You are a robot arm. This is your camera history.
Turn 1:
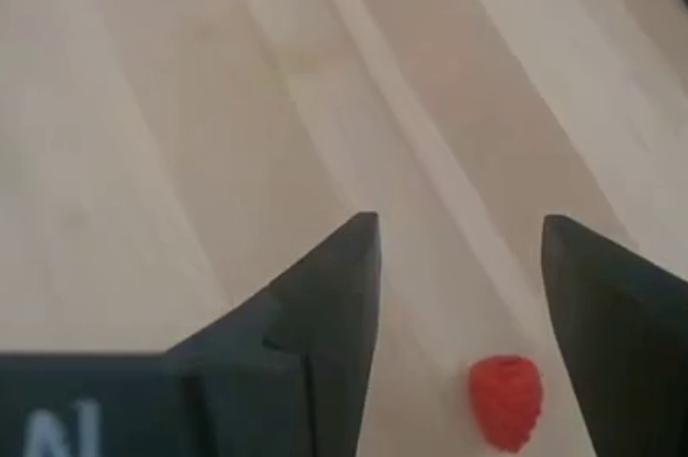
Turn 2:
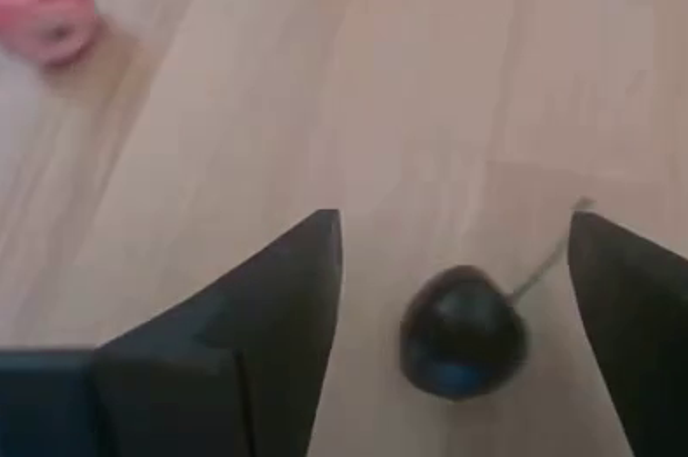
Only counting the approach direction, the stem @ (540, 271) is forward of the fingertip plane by 1.0 cm.
